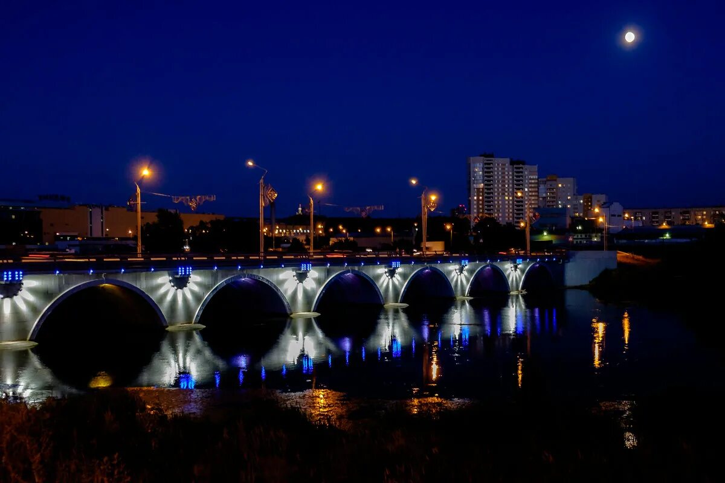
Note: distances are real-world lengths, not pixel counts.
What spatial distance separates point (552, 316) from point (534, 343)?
47.2 ft

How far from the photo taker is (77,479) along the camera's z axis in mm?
11078

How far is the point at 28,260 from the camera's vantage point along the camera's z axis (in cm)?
3309

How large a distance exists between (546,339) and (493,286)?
116ft

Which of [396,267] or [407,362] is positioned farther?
[396,267]

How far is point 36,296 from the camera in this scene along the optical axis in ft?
100

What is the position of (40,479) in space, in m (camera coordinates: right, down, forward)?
(-5.27, 3.90, 11.31)

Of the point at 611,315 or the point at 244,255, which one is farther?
the point at 611,315

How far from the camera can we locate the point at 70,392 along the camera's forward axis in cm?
2506

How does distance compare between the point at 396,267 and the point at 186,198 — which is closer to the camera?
the point at 186,198

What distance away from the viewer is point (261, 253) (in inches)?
1731

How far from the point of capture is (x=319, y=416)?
20.5 metres

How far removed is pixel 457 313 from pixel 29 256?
31.1 metres

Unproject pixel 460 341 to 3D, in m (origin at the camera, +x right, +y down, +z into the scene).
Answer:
(5.61, 5.72, 39.47)

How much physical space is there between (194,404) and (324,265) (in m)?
25.7

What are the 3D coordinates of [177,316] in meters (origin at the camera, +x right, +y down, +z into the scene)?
(-10.26, 4.13, 38.25)

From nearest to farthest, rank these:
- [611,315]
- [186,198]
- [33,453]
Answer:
[33,453]
[186,198]
[611,315]

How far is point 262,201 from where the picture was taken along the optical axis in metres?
41.2

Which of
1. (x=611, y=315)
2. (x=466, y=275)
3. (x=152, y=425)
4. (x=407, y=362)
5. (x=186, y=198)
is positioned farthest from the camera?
(x=466, y=275)

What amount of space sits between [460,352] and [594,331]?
1279 centimetres

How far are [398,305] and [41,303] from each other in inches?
1205

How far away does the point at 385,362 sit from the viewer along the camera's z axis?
32.4 meters

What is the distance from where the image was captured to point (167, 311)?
1483 inches
